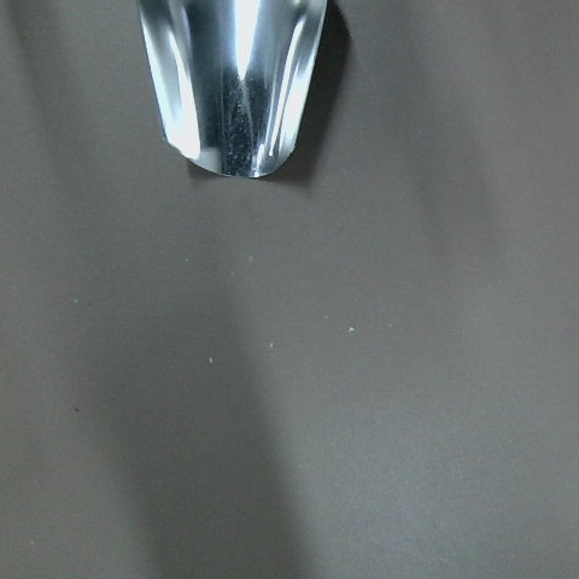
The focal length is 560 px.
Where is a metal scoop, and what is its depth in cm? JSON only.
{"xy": [230, 60], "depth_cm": 29.1}
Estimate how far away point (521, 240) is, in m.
0.319
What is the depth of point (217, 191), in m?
0.316
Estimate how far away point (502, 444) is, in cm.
32.3
